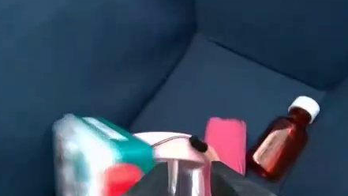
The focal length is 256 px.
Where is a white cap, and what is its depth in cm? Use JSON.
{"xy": [306, 106], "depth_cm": 28.6}
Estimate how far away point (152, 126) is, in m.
0.33
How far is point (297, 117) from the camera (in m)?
0.29
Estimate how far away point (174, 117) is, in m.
0.33
